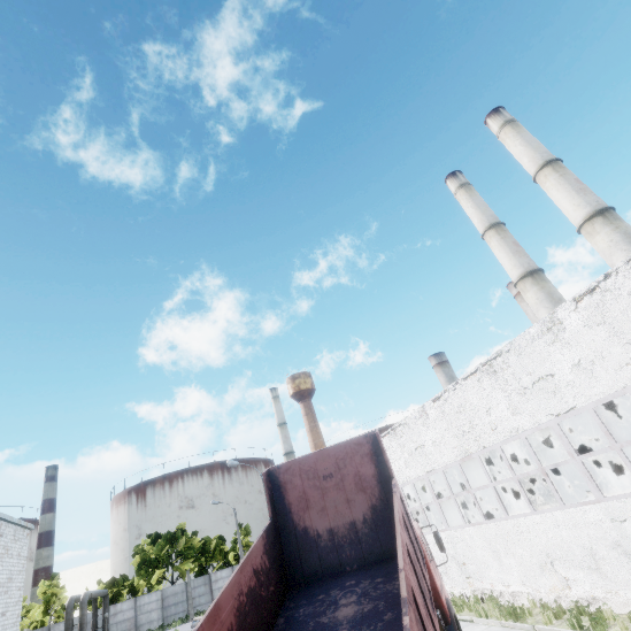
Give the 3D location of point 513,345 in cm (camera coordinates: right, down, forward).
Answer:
(702, 107, 1347)

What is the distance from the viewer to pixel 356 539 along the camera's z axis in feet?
27.0

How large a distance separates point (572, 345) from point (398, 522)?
8857 mm

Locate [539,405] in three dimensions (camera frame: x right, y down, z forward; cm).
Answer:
(750, 302, 1275)

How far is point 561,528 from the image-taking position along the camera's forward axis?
12427mm

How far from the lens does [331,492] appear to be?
8848 mm

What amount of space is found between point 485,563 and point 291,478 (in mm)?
11483

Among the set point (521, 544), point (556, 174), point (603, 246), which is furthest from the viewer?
point (556, 174)

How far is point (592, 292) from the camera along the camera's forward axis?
11.0 m

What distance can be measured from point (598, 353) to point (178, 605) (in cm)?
5383

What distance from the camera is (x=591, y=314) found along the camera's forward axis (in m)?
11.0

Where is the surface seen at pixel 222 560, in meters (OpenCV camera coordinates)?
(-14.13, 36.78, 55.23)

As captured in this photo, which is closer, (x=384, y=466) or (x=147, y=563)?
(x=384, y=466)

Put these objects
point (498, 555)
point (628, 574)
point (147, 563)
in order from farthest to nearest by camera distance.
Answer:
point (147, 563) > point (498, 555) > point (628, 574)

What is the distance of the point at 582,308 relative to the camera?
36.9ft

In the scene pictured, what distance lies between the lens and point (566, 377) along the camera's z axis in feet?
38.9

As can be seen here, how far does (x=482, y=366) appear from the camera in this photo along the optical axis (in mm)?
14807

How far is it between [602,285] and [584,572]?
891 centimetres

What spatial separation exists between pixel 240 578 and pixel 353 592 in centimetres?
222

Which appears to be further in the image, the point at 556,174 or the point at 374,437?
the point at 556,174

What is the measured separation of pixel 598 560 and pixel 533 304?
25.5 meters

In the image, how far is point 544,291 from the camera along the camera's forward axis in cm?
3259

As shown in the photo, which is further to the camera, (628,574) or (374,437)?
(628,574)
